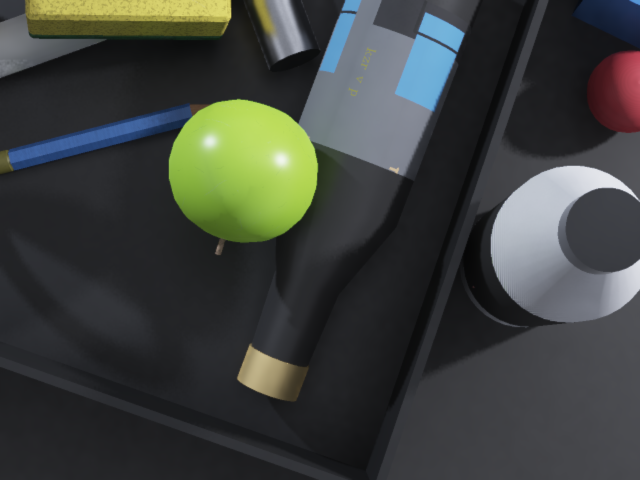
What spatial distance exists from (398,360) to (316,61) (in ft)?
0.507

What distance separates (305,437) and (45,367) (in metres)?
0.130

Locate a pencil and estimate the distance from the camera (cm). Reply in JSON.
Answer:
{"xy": [97, 137], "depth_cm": 55.1}

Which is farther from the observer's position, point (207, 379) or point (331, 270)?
point (207, 379)

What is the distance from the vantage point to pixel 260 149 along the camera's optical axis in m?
0.454

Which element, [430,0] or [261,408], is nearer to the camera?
[430,0]

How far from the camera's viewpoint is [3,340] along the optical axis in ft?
1.809

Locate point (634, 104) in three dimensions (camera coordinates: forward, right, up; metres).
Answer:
(0.530, 0.148, 0.064)

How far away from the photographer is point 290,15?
1.777ft

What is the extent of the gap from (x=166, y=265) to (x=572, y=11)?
0.242 metres

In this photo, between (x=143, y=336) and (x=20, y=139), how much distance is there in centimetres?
11.6

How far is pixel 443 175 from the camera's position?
0.560 metres

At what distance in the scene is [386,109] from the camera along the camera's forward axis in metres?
0.497

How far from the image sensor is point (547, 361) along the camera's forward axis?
1.820 ft

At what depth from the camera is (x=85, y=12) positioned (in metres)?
0.503

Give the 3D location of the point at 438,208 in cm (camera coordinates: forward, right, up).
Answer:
(55.9, 5.9, 1.6)

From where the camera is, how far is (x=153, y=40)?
566 mm
